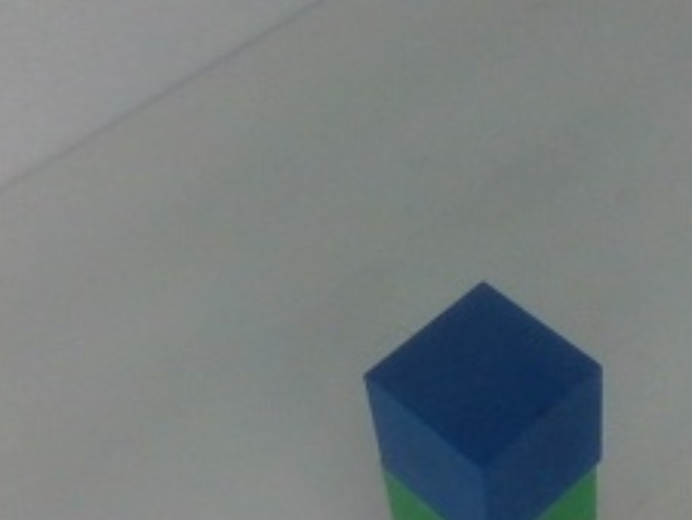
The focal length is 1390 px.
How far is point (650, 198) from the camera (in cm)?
67.6
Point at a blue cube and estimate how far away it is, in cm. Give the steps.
Pixel: (484, 395)
Edge pixels: (418, 332), (560, 494)
Apparent size = √((560 - 418)² + (494 - 332)²) = 215 px
Physical size ≈ 6.8 cm
Distance from the camera = focal length × physical size / apparent size = 1390 × 6.8 / 215 = 44.0 cm
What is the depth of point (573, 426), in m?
0.420
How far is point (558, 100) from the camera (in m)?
0.732
